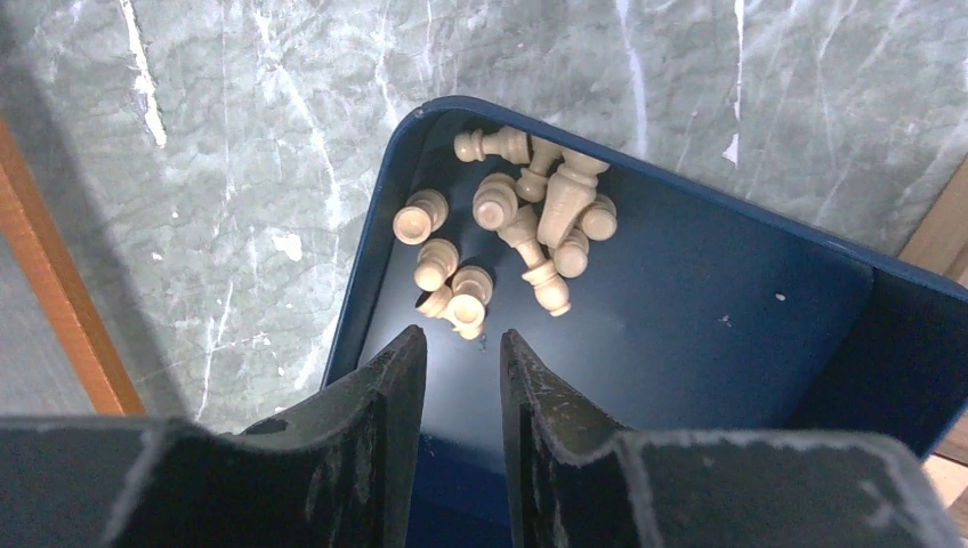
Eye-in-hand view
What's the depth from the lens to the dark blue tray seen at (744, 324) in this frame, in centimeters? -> 19.8 cm
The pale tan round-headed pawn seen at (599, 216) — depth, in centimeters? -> 16.5 cm
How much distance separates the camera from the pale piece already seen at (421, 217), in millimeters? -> 168 mm
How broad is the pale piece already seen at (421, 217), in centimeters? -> 1.3 cm
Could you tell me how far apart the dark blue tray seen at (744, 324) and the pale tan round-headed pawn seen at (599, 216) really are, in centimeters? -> 8.5 cm
